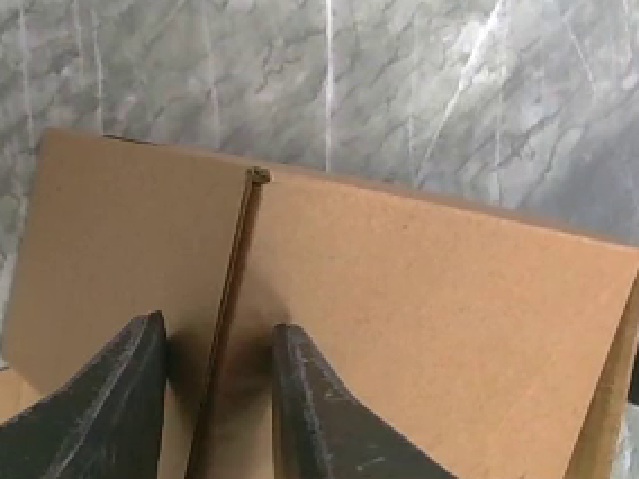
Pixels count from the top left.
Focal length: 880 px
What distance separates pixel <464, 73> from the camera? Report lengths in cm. Maybe 30.2 cm.
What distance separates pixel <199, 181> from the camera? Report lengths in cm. Maybe 15.0 cm.
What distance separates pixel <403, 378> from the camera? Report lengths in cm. Maybe 16.9 cm.
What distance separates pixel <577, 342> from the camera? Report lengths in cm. Maybe 19.9 cm.
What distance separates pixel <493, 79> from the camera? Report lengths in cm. Maybe 31.0 cm.
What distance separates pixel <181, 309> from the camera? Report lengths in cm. Maybe 15.0 cm.
